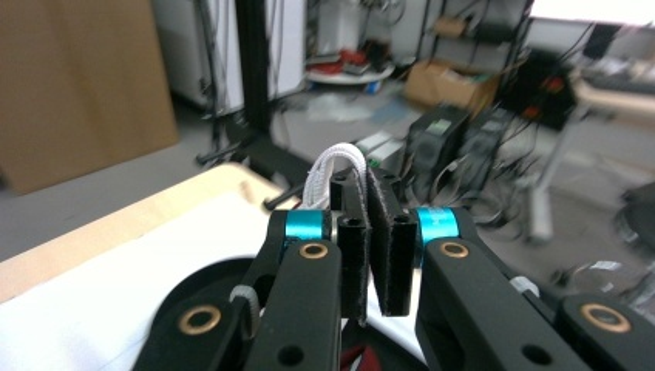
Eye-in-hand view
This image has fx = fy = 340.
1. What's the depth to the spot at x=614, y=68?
Around 1.20 meters.
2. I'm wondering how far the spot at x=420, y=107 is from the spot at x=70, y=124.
Around 2.19 meters.
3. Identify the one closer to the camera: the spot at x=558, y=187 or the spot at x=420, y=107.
The spot at x=558, y=187.
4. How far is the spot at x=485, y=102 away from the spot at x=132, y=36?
Around 2.23 meters.
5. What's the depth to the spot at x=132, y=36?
Around 1.44 meters.
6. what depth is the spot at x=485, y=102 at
Around 2.43 meters.
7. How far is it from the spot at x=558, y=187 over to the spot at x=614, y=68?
Around 0.73 meters.
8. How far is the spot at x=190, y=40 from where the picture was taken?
Around 1.88 meters.
